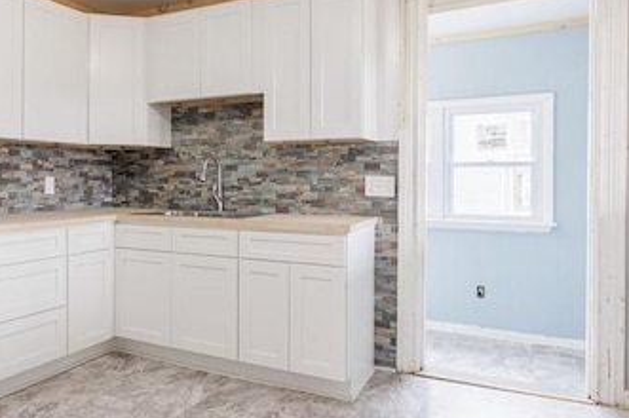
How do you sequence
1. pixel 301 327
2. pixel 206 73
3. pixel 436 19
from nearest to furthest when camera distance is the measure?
pixel 301 327, pixel 206 73, pixel 436 19

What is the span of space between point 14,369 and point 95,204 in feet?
5.25

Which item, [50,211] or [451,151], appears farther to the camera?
[451,151]

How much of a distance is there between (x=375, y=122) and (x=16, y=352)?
2.39 metres

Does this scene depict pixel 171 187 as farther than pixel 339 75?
Yes

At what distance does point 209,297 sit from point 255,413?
716mm

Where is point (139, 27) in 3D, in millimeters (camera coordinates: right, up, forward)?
(-1234, 1281, 3548)

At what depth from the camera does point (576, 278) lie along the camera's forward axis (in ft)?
14.4

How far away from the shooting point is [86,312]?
10.0 feet

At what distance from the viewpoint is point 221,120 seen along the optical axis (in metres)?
3.76

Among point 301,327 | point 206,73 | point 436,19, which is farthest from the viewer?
point 436,19

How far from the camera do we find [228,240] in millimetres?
3006

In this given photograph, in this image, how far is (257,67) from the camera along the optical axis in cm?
331

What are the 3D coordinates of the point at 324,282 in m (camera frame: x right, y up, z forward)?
(0.02, -0.37, 2.84)

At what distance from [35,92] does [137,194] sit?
1.27m

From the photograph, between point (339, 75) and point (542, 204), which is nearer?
point (339, 75)

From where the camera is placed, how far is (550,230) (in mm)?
4465

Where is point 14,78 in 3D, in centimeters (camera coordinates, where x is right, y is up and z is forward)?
(-175, 76, 282)

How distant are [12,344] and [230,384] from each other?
1192 millimetres

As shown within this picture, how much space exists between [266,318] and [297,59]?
4.99ft

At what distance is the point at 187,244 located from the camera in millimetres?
3099

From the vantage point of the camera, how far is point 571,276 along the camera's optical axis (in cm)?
441

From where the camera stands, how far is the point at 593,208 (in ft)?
10.1
